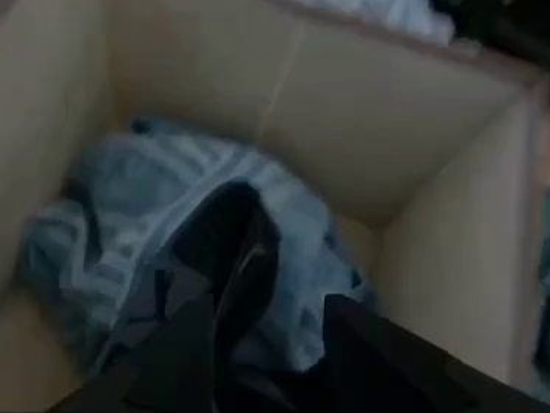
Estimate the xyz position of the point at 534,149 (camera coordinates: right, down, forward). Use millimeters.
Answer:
(143, -31, 281)

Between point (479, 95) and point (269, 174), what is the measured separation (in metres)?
0.142

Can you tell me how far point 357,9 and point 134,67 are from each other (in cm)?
19.4

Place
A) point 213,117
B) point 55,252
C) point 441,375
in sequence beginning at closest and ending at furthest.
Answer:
point 441,375 < point 55,252 < point 213,117

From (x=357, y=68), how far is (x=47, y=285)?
24.9 centimetres

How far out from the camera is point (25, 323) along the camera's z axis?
1.027ft

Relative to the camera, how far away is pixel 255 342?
26.0cm

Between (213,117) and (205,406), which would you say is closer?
(205,406)

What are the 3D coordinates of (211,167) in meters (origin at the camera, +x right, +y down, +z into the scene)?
(-0.040, -0.024, 0.293)

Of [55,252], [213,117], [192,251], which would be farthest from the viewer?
[213,117]

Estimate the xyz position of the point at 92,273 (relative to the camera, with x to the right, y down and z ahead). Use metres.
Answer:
(-0.110, 0.040, 0.276)

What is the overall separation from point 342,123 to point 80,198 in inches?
7.68

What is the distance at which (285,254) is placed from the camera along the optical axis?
0.263 meters

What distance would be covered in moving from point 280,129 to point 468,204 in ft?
0.474

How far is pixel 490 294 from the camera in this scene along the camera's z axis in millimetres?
250

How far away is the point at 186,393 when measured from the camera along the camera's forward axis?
0.220 feet

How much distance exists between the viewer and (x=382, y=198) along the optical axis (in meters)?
0.407

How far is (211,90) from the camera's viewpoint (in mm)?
357

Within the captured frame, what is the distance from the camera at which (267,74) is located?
1.110 ft

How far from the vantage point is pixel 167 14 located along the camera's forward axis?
0.313 metres

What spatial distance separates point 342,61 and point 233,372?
207 millimetres

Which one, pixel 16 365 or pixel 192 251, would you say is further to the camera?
pixel 16 365
